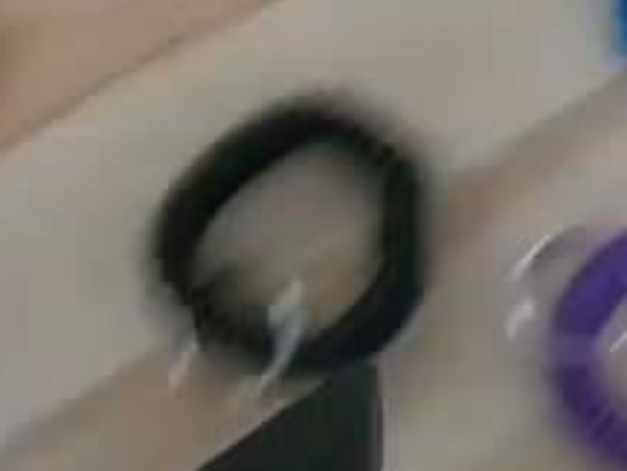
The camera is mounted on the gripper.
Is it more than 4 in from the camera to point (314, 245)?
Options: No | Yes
Yes
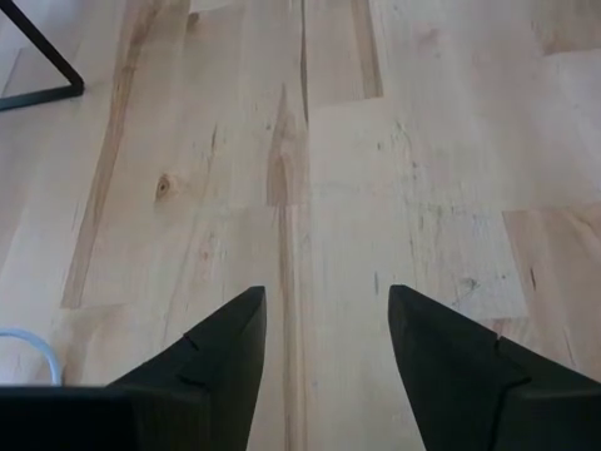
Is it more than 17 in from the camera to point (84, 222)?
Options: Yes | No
No
